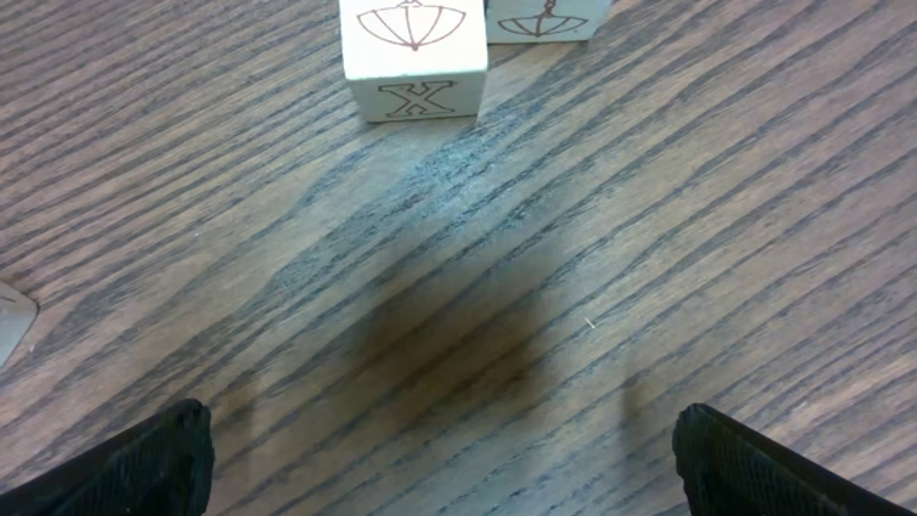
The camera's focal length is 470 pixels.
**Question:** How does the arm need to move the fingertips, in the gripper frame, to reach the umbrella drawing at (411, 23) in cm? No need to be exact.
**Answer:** Left by 1 cm, up by 7 cm and forward by 3 cm

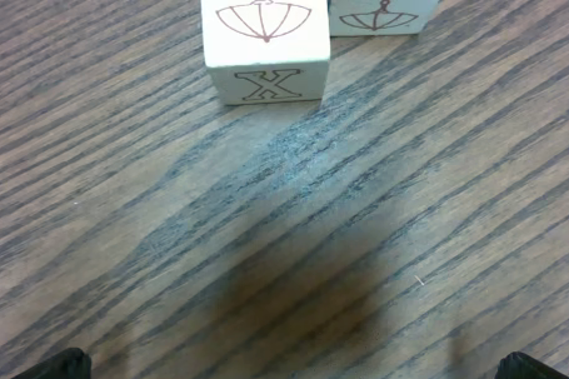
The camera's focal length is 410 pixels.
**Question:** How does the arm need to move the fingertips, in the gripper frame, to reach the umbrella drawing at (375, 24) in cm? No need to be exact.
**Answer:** Right by 2 cm, up by 7 cm and forward by 6 cm

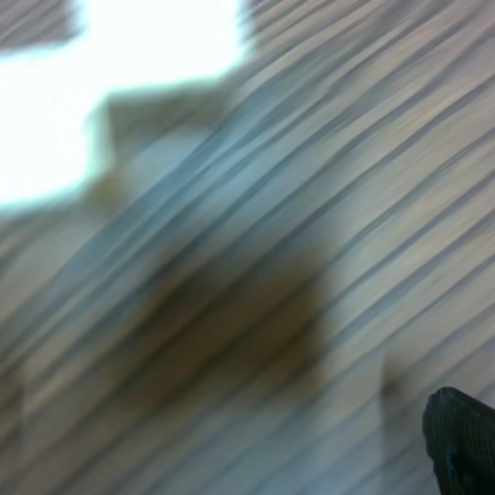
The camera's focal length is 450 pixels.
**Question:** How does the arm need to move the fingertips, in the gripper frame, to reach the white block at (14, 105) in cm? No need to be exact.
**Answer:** Left by 5 cm, up by 6 cm and forward by 5 cm

